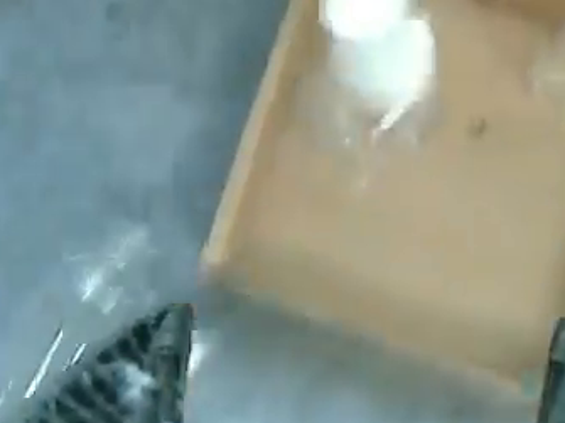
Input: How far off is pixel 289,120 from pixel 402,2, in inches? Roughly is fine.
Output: approximately 6 in
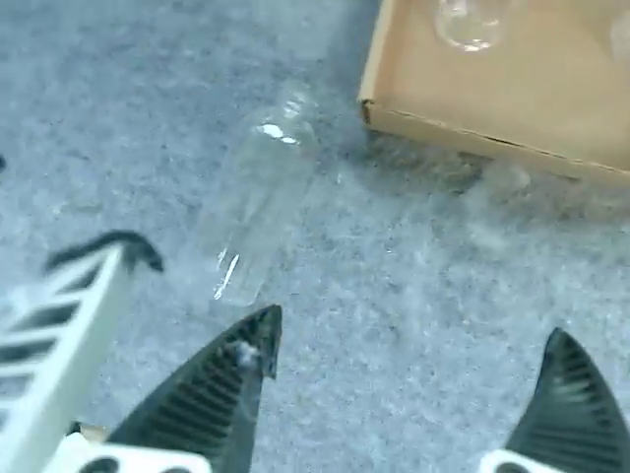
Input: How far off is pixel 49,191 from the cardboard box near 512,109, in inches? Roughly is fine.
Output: approximately 10 in
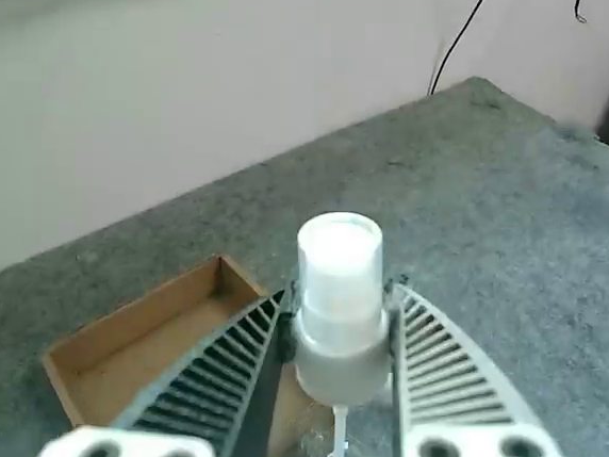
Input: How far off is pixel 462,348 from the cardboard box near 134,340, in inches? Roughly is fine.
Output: approximately 14 in
